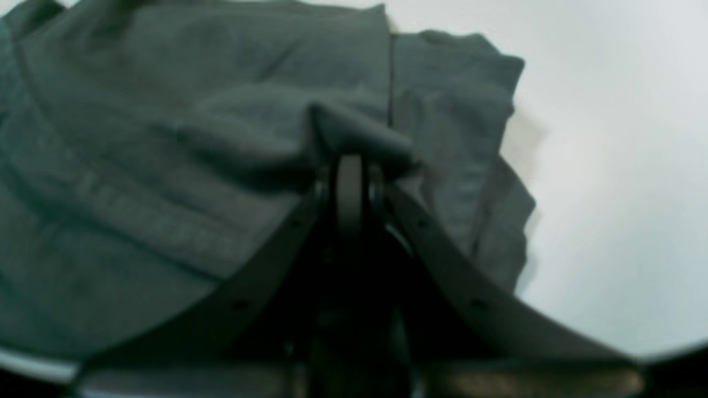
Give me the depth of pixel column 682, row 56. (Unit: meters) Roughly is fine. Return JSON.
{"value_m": 0.18}

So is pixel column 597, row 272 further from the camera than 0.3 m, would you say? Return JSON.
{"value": false}

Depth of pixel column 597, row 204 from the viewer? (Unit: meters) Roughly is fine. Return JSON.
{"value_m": 0.14}

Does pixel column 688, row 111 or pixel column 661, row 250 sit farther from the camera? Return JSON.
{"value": "pixel column 688, row 111"}

